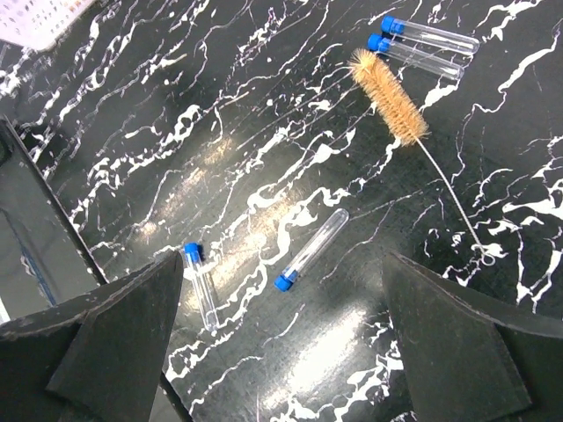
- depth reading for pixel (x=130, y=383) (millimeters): 99
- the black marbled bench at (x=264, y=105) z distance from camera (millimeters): 347
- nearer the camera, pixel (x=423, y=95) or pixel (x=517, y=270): pixel (x=517, y=270)
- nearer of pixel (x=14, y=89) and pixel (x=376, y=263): pixel (x=376, y=263)
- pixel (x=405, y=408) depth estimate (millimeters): 258
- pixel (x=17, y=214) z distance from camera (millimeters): 429
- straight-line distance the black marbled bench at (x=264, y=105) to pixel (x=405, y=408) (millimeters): 293
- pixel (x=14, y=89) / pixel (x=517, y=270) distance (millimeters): 638
